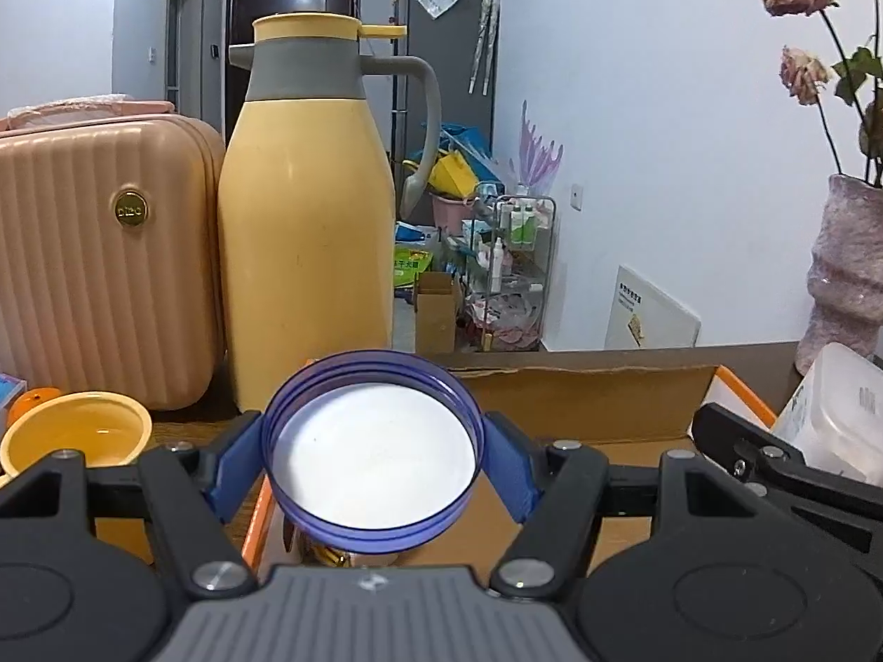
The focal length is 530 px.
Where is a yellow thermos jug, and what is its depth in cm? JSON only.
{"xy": [305, 188], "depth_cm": 35.1}
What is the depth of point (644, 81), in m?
1.237
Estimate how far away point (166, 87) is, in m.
3.105
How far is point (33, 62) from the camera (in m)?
2.106
